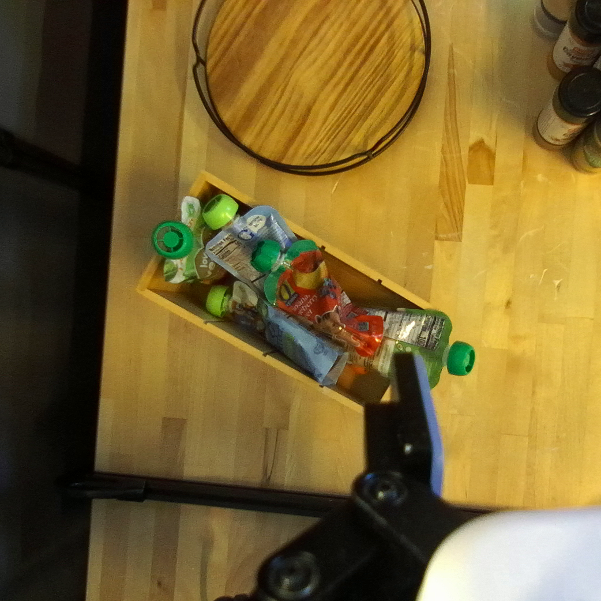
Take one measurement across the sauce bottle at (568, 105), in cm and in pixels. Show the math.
True size ≈ 3.9 cm
Edge pixels: (554, 92), (587, 123)
Size in the image = √((587 - 554)² + (123 - 92)²) = 45 px
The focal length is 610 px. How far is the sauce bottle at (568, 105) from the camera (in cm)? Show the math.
Depth = focal length · true size / size in the image = 610 · 3.9 / 45 = 52.9 cm
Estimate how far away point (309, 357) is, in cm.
56.8
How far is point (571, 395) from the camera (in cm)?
63.2
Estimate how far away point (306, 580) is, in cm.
9.2
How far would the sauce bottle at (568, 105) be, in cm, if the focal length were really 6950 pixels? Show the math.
Depth = focal length · true size / size in the image = 6950 · 3.9 / 45 = 602.3 cm
